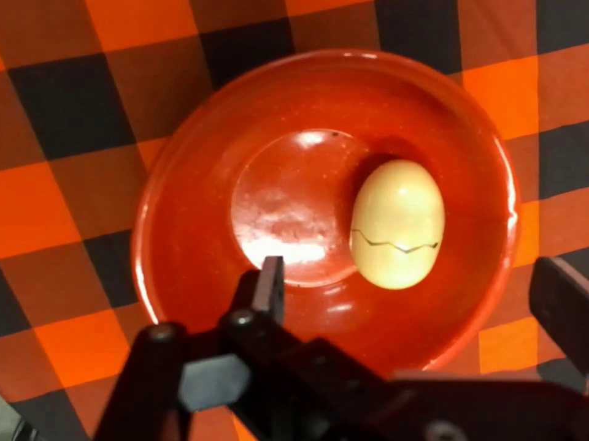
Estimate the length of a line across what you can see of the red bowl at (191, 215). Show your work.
True size ≈ 15.6 cm
Edge pixels: (157, 164), (514, 240)
Size in the image = √((514 − 157)² + (240 − 164)²) = 365 px
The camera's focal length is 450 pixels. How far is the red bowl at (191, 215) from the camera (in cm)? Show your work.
Depth = focal length × true size / size in the image = 450 × 15.6 / 365 = 19.2 cm
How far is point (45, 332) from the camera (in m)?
0.238
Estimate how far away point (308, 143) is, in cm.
22.7
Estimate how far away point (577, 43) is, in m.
0.233
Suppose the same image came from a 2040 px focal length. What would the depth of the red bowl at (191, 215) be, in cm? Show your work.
Depth = focal length × true size / size in the image = 2040 × 15.6 / 365 = 87.2 cm
